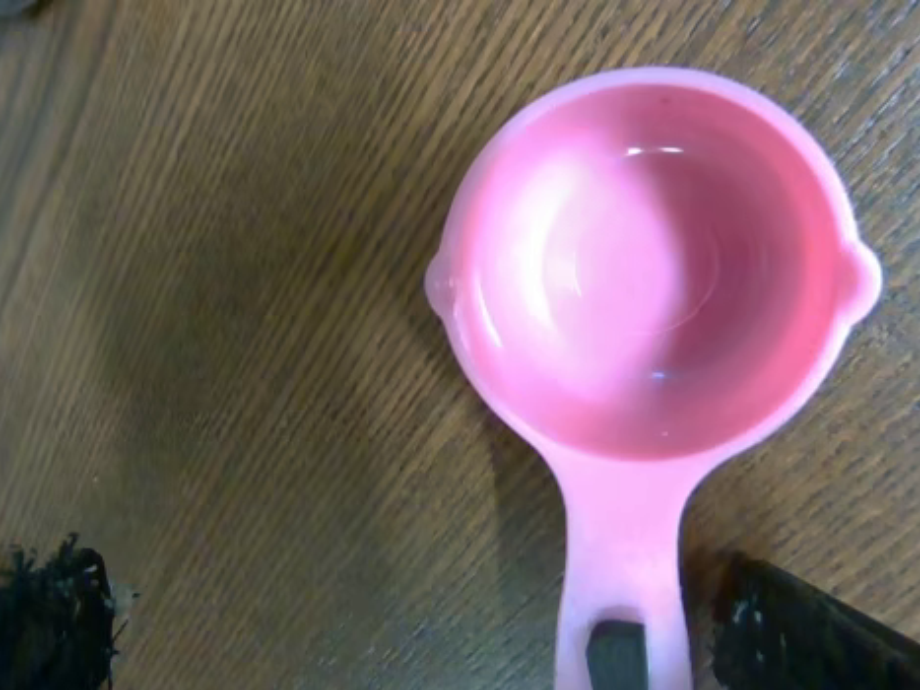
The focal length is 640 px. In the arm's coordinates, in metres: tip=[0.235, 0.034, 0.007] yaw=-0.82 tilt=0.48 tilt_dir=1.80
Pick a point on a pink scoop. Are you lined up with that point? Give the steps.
Pink scoop: at (657, 275)
Where the gripper would land: (474, 528)
Error right in the picture ≈ 0.027 m
Error up in the picture ≈ 0.046 m
Picture right, in the arm's axes = (cos(yaw), sin(yaw)) = (cos(-0.82), sin(-0.82)) = (0.682, -0.731)
Picture up, in the arm's axes = (-sin(yaw), cos(yaw)) = (0.731, 0.682)
Move = error right × picture right + error up × picture up = 0.027 × (0.682, -0.731) + 0.046 × (0.731, 0.682) = (0.052, 0.012) m
Goal = tip + move = (0.235, 0.034) + (0.052, 0.012) = (0.287, 0.046) m
Distance to move = √(0.052² + 0.012²) = 0.053 m
Lined up (within 0.02 m)? 0.053 ≥ 0.02, so no
